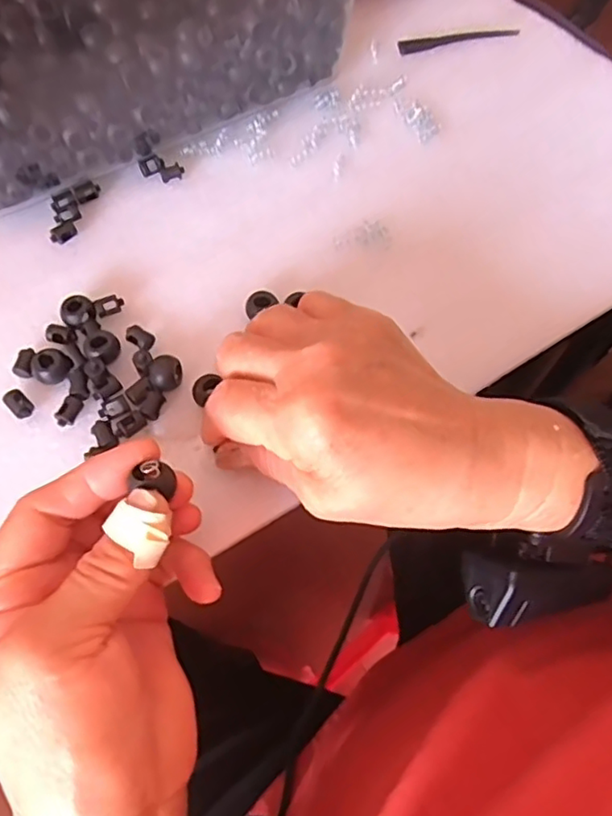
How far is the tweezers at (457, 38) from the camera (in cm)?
43.5
